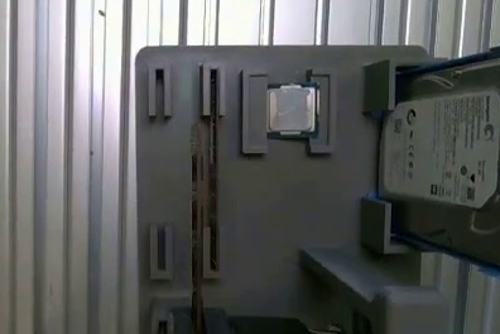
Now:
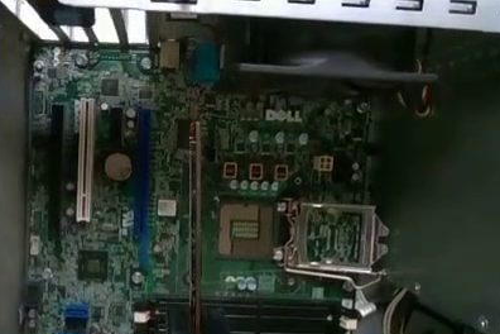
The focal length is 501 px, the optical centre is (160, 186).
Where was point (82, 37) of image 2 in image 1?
out of view
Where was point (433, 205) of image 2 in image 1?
out of view
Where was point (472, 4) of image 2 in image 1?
out of view
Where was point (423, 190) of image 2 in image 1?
out of view
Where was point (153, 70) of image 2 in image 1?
out of view
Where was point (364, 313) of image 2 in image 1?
out of view
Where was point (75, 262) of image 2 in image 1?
out of view
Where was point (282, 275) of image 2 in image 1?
out of view
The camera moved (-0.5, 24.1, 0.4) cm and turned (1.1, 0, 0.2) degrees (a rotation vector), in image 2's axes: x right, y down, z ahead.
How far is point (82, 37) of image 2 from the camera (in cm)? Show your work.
In image 1: out of view, so can't triangulate
Depth by eye: about 34.4 cm
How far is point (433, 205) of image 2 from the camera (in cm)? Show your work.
In image 1: out of view, so can't triangulate
Depth by eye: about 29.0 cm
